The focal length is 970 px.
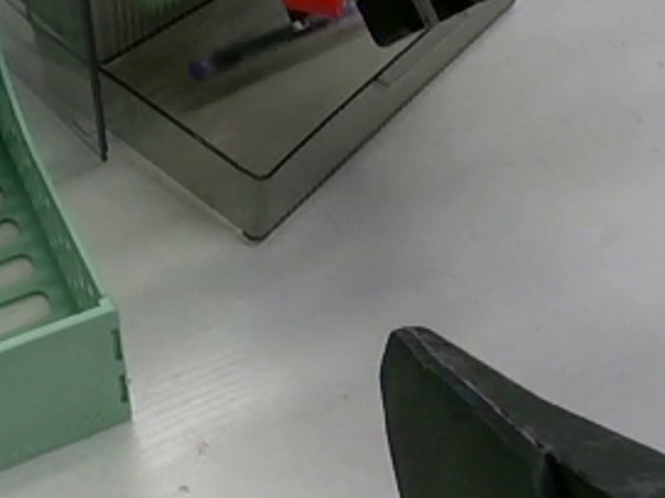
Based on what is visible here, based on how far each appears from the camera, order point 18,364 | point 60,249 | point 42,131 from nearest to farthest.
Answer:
point 18,364, point 60,249, point 42,131

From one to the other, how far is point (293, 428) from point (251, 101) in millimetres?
189

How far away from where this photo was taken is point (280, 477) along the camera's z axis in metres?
0.40

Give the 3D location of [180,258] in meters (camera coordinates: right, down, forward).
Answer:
(-0.073, 0.005, 0.461)

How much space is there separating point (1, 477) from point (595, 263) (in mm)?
290

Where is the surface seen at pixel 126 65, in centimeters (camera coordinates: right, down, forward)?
(-10.1, -9.1, 46.6)

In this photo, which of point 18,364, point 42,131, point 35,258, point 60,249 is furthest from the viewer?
point 42,131

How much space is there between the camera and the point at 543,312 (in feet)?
1.53

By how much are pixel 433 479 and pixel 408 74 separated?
405mm

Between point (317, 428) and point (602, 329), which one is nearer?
point (317, 428)

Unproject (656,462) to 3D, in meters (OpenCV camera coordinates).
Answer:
(0.030, 0.020, 0.098)

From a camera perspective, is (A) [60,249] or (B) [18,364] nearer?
(B) [18,364]

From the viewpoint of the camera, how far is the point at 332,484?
1.324 feet

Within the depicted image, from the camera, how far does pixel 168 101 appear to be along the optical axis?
0.51 metres

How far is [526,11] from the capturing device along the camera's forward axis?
59.0 centimetres

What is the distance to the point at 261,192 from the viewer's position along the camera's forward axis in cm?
44.0

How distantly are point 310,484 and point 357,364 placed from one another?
0.06 m

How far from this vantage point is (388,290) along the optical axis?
0.46m

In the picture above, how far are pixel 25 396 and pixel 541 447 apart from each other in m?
0.29

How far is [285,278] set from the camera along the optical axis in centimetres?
46.0

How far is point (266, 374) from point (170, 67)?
6.77 inches

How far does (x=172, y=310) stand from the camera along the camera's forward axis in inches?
17.49

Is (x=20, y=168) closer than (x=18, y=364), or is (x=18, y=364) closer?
(x=18, y=364)
